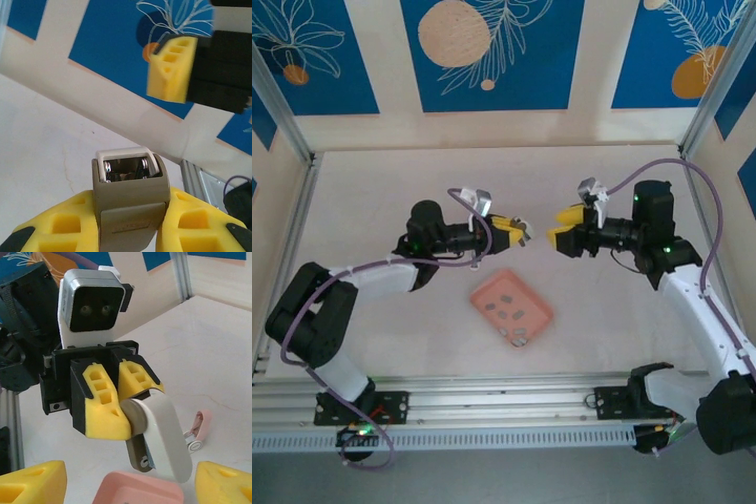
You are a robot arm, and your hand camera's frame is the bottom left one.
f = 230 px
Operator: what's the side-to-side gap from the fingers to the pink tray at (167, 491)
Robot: right: 0.056 m
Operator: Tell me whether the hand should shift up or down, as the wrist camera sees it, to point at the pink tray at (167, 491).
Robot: down
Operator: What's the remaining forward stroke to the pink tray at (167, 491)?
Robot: 0.168 m
